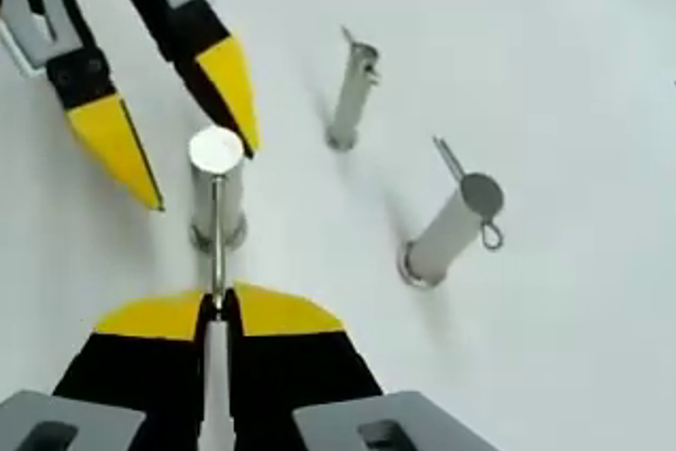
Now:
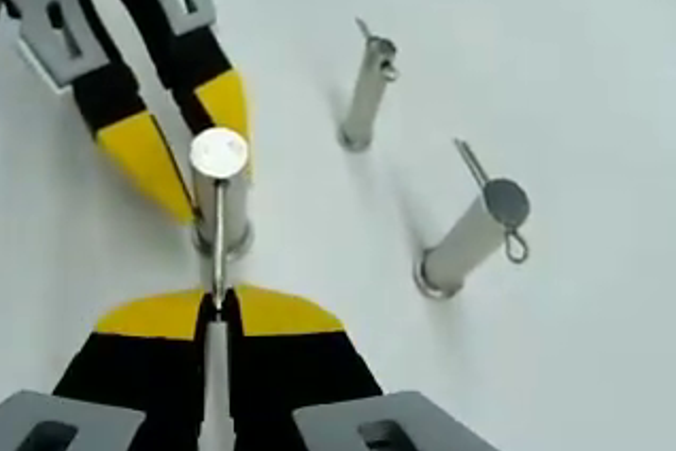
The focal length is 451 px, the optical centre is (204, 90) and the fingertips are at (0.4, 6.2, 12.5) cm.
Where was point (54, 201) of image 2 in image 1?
[53, 203]
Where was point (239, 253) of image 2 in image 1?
[232, 246]
